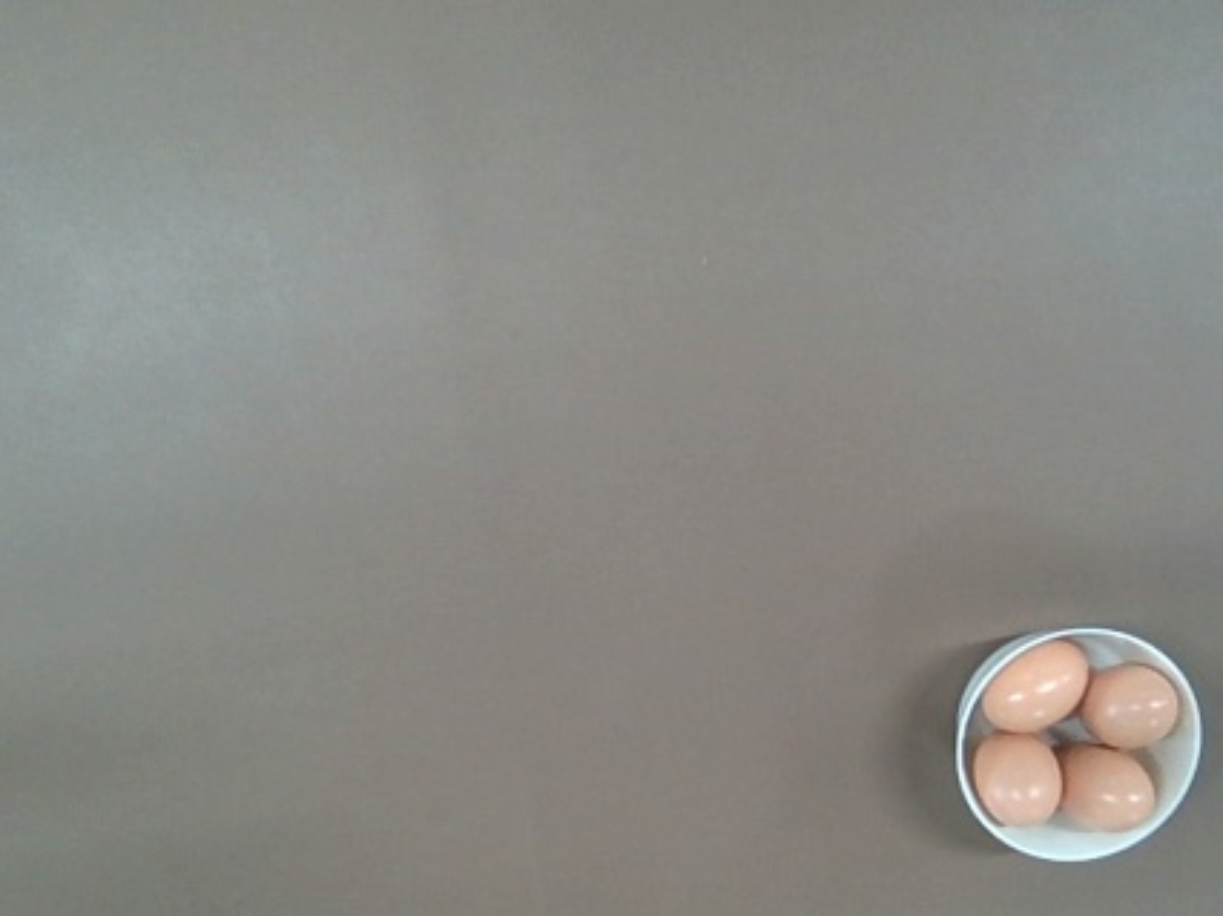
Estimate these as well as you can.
Suppose the right arm holds the white bowl at (1172, 756) and the left arm holds the egg at (1040, 684), each across its width. Which arm has its fingers farther apart, right arm or left arm? Answer: right arm
Is it false that the white bowl at (1172, 756) sits right of the photo's centre? Answer: no
The left gripper takes the white bowl at (1172, 756) and the right gripper takes the egg at (1040, 684), both held across their width. Which gripper is closed further, right arm or left arm? Answer: right arm
